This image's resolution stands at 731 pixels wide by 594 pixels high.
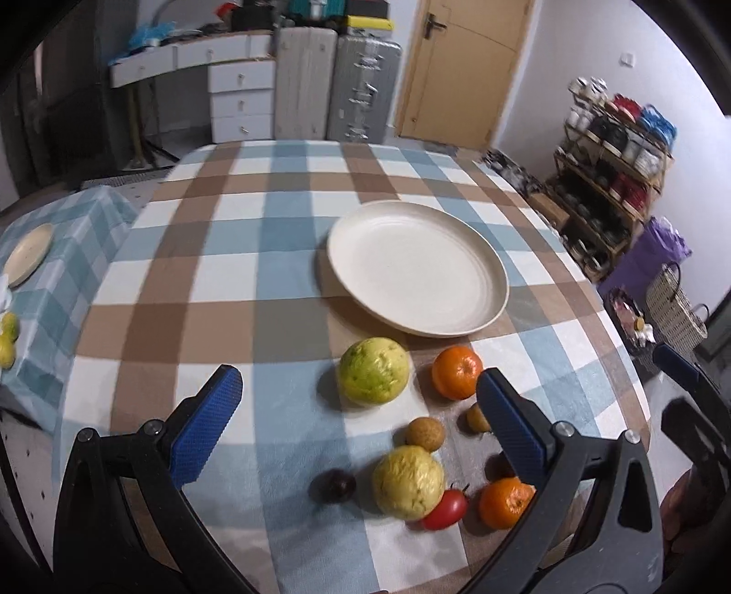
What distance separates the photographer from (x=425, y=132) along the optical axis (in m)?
2.32

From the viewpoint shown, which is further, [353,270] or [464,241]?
[464,241]

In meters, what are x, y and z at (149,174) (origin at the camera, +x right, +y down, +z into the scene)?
(-1.481, -0.799, 1.474)

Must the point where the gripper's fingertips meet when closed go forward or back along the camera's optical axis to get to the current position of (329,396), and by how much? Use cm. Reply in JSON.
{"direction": "forward", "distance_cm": 10.8}

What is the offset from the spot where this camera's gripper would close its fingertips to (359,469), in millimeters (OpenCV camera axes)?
(1, 116, 67)

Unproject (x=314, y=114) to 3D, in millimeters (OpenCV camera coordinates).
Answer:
(-256, -1020, 1424)

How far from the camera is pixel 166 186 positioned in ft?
1.38

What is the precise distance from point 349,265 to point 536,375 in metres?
0.27

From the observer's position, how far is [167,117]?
5.264ft

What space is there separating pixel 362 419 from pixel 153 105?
8.666 feet

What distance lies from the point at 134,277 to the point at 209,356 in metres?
0.17

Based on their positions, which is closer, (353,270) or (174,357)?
(174,357)

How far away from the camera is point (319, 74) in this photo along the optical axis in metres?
1.24

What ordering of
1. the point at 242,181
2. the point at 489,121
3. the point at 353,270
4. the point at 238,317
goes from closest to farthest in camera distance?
the point at 238,317
the point at 353,270
the point at 242,181
the point at 489,121

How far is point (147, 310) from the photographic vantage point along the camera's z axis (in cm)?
25.6

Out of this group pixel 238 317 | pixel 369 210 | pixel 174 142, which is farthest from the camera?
pixel 174 142

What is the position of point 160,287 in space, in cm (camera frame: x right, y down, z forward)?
(-23.9, 0.0, 27.9)

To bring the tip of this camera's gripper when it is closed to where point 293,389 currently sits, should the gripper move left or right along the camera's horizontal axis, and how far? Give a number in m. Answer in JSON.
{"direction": "left", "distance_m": 0.058}

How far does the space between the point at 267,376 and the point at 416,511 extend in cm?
17.3

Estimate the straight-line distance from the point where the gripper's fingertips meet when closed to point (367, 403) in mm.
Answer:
102

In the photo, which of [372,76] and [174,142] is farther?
[174,142]

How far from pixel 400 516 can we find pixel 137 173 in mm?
2344

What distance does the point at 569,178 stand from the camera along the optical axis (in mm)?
1507

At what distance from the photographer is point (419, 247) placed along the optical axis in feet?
1.27

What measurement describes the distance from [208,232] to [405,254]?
27.9cm

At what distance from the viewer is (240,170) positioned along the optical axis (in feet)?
1.56

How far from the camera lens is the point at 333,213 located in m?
0.42
